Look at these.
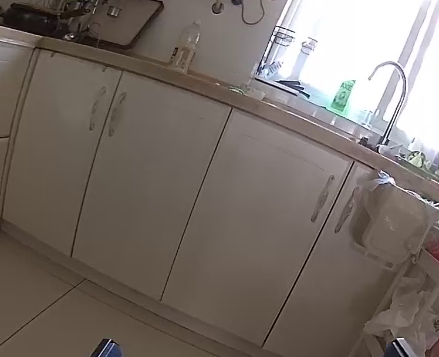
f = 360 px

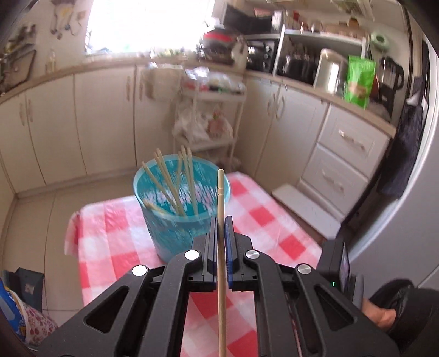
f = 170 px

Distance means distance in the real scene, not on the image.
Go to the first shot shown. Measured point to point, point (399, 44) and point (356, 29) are 8 inches apart.
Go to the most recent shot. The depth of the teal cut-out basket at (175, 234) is 8 inches.
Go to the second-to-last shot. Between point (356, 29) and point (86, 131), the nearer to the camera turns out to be point (86, 131).
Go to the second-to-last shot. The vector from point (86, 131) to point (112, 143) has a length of 4 inches.
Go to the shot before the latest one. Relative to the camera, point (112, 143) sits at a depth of 44 inches.
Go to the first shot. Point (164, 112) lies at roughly 42 inches from the camera.
